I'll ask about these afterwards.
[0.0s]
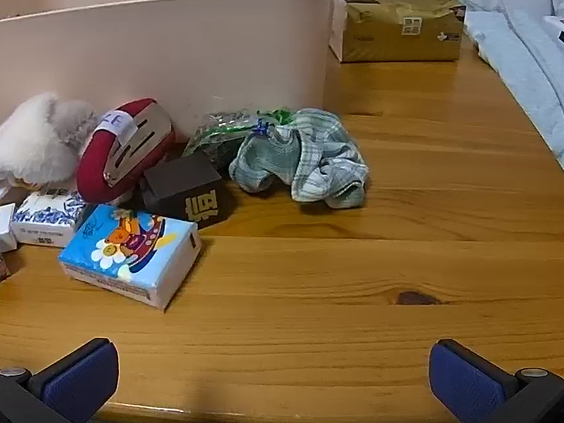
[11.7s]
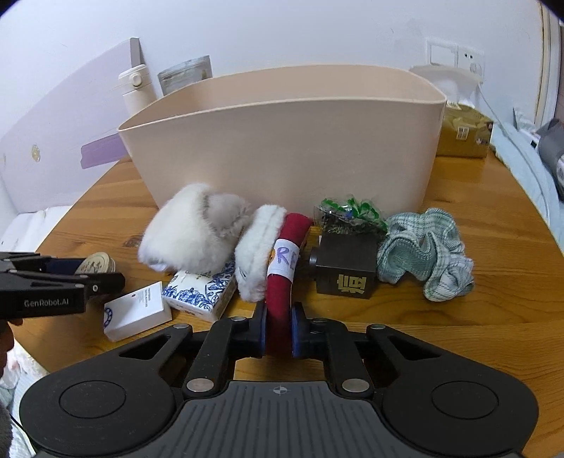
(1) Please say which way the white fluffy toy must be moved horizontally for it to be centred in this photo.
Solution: right
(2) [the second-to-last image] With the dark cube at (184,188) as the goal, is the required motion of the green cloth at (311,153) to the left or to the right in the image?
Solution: left
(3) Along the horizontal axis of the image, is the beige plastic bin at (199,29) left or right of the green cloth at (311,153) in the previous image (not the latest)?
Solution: left
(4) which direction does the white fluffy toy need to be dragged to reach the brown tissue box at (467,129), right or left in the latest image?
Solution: right
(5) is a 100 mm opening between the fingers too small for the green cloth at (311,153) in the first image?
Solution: nope
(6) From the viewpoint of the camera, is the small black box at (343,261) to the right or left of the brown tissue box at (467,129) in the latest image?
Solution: left
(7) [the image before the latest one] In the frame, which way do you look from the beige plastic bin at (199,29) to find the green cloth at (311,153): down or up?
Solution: down
